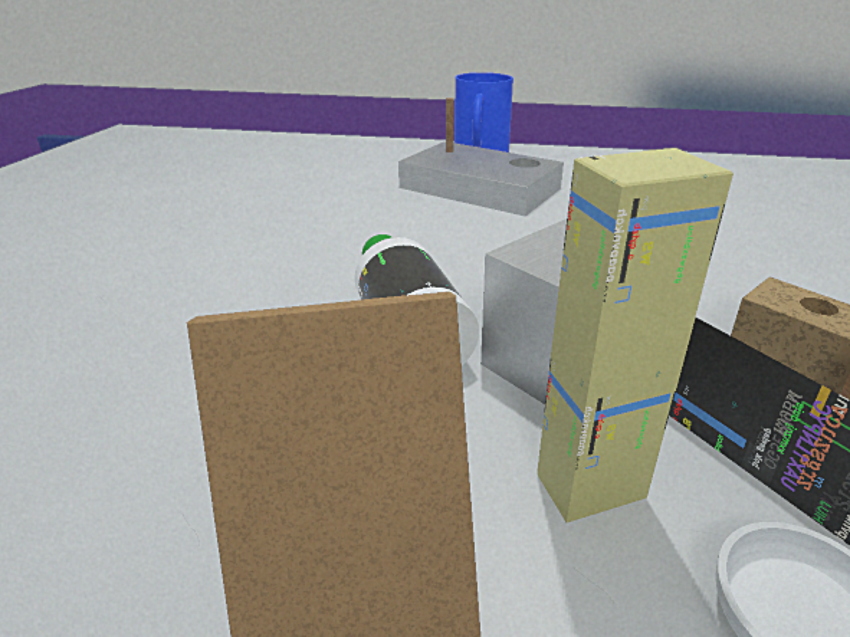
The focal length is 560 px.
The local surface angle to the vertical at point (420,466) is 23°.
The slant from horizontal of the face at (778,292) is 0°.
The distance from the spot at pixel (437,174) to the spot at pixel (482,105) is 16.1 centimeters.
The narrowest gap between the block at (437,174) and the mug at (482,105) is 2.1 centimeters.
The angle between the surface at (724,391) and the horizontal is 90°.
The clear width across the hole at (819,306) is 2.1 centimeters.
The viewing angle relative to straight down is 57°.
